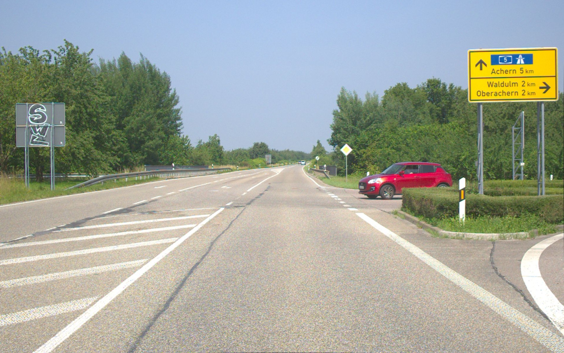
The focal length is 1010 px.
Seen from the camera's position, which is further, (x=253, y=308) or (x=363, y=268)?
(x=363, y=268)

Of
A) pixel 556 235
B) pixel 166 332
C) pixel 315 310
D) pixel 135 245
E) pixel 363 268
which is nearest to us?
pixel 166 332

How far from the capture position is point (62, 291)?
11706mm

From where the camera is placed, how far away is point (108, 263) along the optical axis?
14.8m

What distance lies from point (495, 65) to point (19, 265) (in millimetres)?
14508

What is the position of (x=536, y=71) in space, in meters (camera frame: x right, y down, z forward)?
(6.36, -2.48, 24.95)

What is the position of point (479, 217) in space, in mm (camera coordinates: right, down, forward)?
(4202, 942, 21250)

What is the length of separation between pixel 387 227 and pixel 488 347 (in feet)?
49.3

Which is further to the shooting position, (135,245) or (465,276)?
(135,245)

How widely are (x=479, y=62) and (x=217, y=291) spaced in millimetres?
15215

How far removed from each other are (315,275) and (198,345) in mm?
5220

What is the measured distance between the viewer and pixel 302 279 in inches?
509

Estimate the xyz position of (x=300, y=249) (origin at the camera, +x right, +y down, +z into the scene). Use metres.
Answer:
(0.34, 1.31, 17.29)

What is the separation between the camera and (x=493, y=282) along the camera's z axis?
1277cm

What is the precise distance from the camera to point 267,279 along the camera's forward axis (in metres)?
12.9

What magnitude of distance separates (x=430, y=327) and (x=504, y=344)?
0.98m

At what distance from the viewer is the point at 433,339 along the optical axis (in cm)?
869

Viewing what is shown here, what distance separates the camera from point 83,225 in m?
23.6

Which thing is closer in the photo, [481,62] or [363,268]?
[363,268]

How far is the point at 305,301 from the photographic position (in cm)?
1098

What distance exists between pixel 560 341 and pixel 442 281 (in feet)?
14.1

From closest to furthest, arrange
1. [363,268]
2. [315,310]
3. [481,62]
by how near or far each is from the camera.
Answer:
[315,310] < [363,268] < [481,62]

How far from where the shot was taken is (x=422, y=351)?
8.13m
